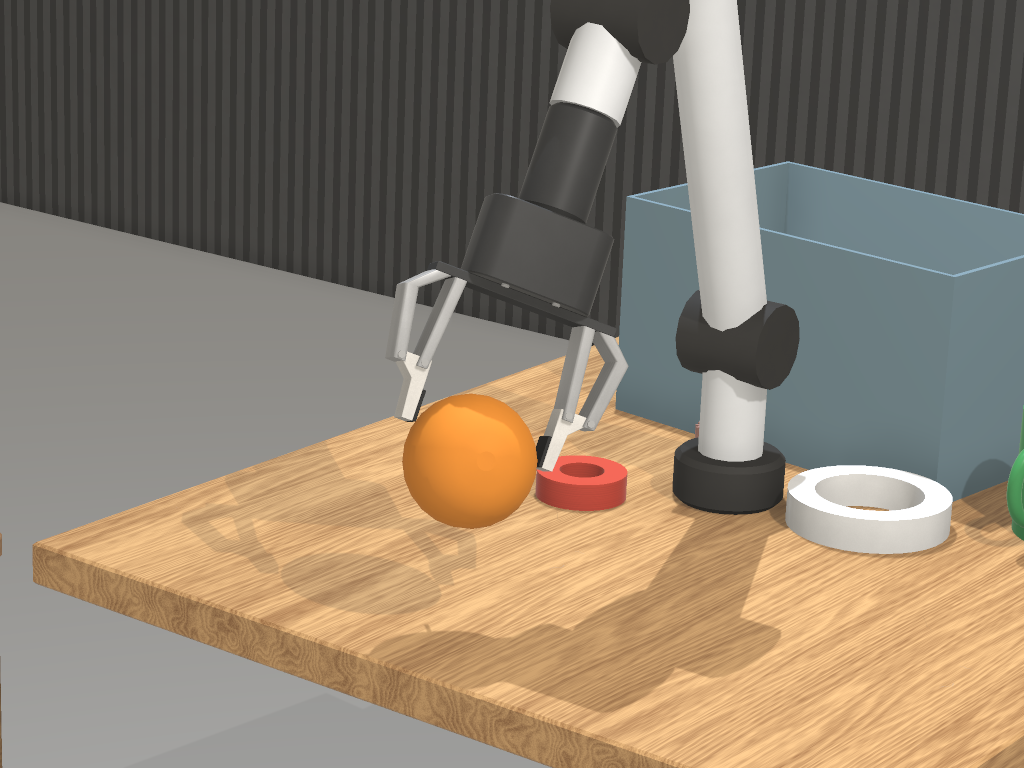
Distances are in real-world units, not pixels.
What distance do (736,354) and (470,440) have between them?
0.31 m

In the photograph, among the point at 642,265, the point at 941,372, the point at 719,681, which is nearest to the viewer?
the point at 719,681

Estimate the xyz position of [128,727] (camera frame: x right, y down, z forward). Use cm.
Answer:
(-49.2, 44.1, 350.7)

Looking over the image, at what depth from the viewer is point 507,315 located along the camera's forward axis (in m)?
5.35

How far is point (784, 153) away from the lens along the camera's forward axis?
4.89 meters

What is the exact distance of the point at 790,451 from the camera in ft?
6.61

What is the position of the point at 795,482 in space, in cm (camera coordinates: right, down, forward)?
(19.8, 6.9, 190.4)

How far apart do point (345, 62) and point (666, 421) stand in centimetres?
346.5

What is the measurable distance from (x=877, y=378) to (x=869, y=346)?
0.93 inches

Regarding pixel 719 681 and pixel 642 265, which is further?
pixel 642 265

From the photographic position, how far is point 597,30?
5.490ft

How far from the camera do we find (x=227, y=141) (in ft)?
18.70

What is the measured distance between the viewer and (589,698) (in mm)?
1595

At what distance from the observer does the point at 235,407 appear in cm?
479.5

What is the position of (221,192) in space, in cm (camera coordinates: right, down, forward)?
(-61.1, -40.3, 574.3)

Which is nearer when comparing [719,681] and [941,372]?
[719,681]

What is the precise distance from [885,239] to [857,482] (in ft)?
0.99

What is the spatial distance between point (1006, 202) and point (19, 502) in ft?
5.67

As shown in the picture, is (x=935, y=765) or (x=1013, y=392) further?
(x=1013, y=392)

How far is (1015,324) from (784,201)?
0.32 m

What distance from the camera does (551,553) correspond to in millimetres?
1820

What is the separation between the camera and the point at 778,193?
221.2cm

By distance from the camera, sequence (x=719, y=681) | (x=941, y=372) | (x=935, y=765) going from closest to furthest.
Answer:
(x=935, y=765)
(x=719, y=681)
(x=941, y=372)
